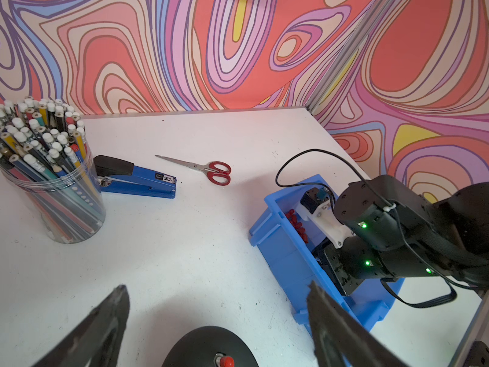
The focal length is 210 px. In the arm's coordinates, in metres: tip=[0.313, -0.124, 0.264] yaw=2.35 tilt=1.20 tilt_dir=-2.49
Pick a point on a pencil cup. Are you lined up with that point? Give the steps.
Pencil cup: at (64, 200)
Where the gripper would land if lowered straight down: (160, 344)
Gap right in the picture ≈ -0.144 m
Gap up in the picture ≈ 0.121 m
Picture right, in the arm's axes = (cos(yaw), sin(yaw)) = (cos(2.35), sin(2.35)) = (-0.703, 0.711)
Picture up, in the arm's axes = (-sin(yaw), cos(yaw)) = (-0.711, -0.703)
Move = gap right × picture right + gap up × picture up = -0.144 × (-0.703, 0.711) + 0.121 × (-0.711, -0.703) = (0.015, -0.187) m
Target = tip + move = (0.313, -0.124) + (0.015, -0.187) = (0.328, -0.311) m
Distance to move = √(0.015² + (-0.187)²) = 0.188 m
Lined up (within 0.02 m)? 0.188 ≥ 0.02, so no
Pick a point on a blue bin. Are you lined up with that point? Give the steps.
Blue bin: at (295, 266)
Where the gripper would land if lowered straight down: (160, 344)
Gap right in the picture ≈ 0.194 m
Gap up in the picture ≈ 0.094 m
Picture right, in the arm's axes = (cos(yaw), sin(yaw)) = (cos(2.35), sin(2.35)) = (-0.703, 0.711)
Picture up, in the arm's axes = (-sin(yaw), cos(yaw)) = (-0.711, -0.703)
Move = gap right × picture right + gap up × picture up = 0.194 × (-0.703, 0.711) + 0.094 × (-0.711, -0.703) = (-0.203, 0.072) m
Target = tip + move = (0.313, -0.124) + (-0.203, 0.072) = (0.110, -0.052) m
Distance to move = √((-0.203)² + 0.072²) = 0.215 m
Lined up (within 0.02 m)? 0.215 ≥ 0.02, so no
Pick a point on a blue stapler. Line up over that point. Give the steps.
Blue stapler: at (123, 177)
Where the gripper would land if lowered straight down: (160, 344)
Gap right in the picture ≈ -0.105 m
Gap up in the picture ≈ 0.219 m
Picture right, in the arm's axes = (cos(yaw), sin(yaw)) = (cos(2.35), sin(2.35)) = (-0.703, 0.711)
Picture up, in the arm's axes = (-sin(yaw), cos(yaw)) = (-0.711, -0.703)
Move = gap right × picture right + gap up × picture up = -0.105 × (-0.703, 0.711) + 0.219 × (-0.711, -0.703) = (-0.082, -0.229) m
Target = tip + move = (0.313, -0.124) + (-0.082, -0.229) = (0.231, -0.353) m
Distance to move = √((-0.082)² + (-0.229)²) = 0.243 m
Lined up before the move (within 0.02 m)? 0.243 ≥ 0.02, so no
